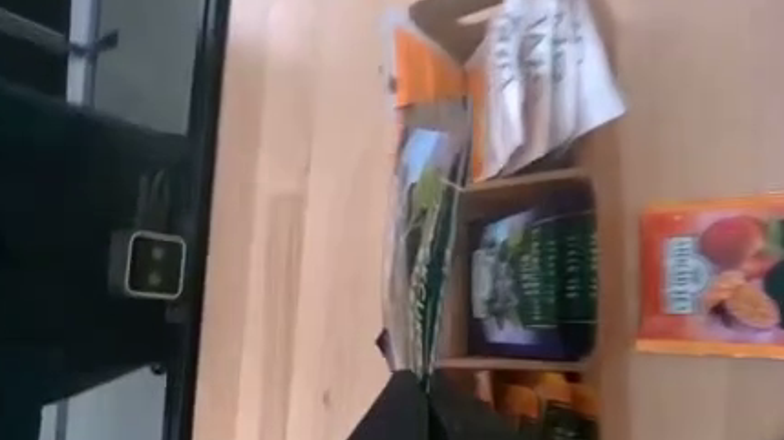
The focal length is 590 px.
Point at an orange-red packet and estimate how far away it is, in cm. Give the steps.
Pixel: (752, 260)
Edge pixels: (752, 198), (752, 356)
Size in pixels = 356 - 198 = 158 px
True size ≈ 6.4 cm
Distance from the camera = focal length * true size / size in pixels = 590 * 6.4 / 158 = 23.9 cm
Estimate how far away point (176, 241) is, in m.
0.421
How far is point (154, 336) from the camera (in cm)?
44.9
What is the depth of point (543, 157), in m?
0.234
